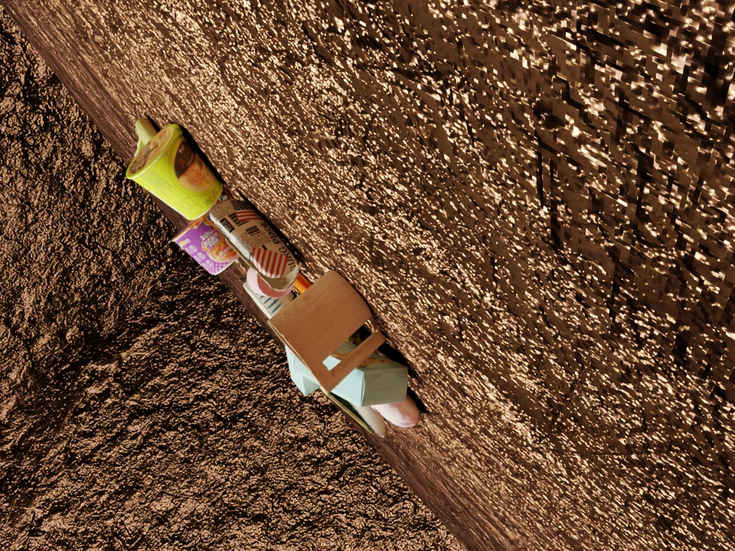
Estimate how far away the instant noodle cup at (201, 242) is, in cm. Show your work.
Edge pixels: (186, 225), (225, 269)
Physical size ≈ 10.4 cm
Size in pixels = √((225 - 186)² + (269 - 225)²) = 59 px
Focal length ≈ 700 px
Distance = focal length × physical size / size in pixels = 700 × 10.4 / 59 = 123.4 cm
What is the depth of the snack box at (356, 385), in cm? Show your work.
Edge pixels: (287, 359), (407, 385)
Physical size ≈ 17.1 cm
Size in pixels = √((407 - 287)² + (385 - 359)²) = 123 px
Distance = focal length × physical size / size in pixels = 700 × 17.1 / 123 = 97.3 cm
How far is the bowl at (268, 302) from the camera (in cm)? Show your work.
Edge pixels: (244, 282), (273, 316)
Physical size ≈ 9.0 cm
Size in pixels = √((273 - 244)² + (316 - 282)²) = 45 px
Distance = focal length × physical size / size in pixels = 700 × 9.0 / 45 = 140.0 cm
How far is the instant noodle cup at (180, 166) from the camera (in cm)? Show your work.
Edge pixels: (146, 142), (210, 209)
Physical size ≈ 14.5 cm
Size in pixels = √((210 - 146)² + (209 - 142)²) = 93 px
Distance = focal length × physical size / size in pixels = 700 × 14.5 / 93 = 109.1 cm
